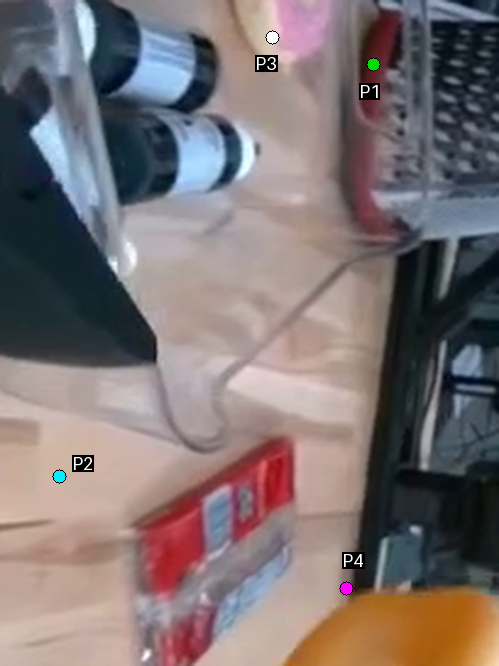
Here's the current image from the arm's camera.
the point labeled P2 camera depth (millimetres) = 350
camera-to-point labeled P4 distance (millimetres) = 665
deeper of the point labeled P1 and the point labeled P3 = point labeled P1
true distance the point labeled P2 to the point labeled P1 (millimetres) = 386
